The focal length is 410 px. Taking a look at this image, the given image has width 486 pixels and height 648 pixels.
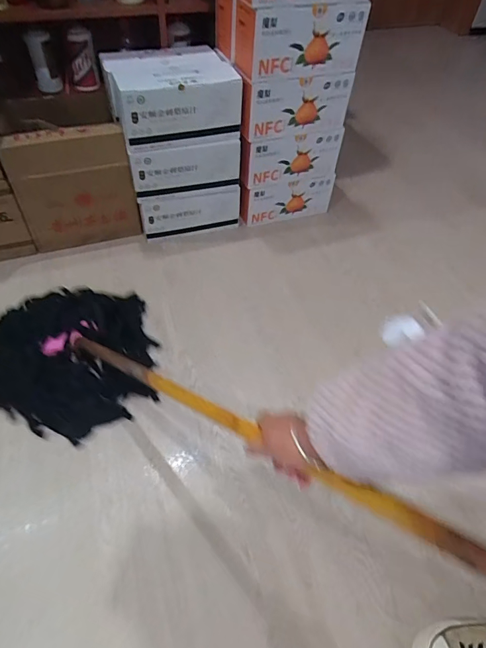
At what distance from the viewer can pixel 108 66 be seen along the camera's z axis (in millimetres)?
1015

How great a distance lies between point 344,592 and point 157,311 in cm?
76.7

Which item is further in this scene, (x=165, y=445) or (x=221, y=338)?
(x=221, y=338)

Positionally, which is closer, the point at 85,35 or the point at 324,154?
the point at 85,35

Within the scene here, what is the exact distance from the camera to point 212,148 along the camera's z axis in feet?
3.686

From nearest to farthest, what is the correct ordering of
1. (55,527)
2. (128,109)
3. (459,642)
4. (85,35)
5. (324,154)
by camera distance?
(459,642) → (55,527) → (128,109) → (85,35) → (324,154)

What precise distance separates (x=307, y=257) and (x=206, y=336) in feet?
1.655

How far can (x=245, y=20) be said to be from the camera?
0.963 m

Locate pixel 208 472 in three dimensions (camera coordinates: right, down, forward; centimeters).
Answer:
(-7.1, 31.0, 85.1)

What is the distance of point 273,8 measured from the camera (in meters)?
0.907

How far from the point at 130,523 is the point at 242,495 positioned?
0.728 feet

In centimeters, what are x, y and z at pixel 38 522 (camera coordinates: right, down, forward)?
(-39.0, 37.8, 77.9)

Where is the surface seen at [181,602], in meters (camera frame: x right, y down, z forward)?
(-0.108, 0.489, 0.719)

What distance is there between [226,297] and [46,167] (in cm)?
57.9

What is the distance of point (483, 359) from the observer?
0.867ft

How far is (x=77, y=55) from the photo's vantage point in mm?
1161

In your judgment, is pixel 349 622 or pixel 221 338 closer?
pixel 349 622

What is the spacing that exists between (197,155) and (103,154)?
0.811 feet

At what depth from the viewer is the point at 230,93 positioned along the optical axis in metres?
1.023

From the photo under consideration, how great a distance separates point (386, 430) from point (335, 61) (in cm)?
109.0

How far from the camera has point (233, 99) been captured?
104.6 cm

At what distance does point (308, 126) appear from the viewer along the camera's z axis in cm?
119.7

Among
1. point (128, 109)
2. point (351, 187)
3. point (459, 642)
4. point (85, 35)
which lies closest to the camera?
point (459, 642)
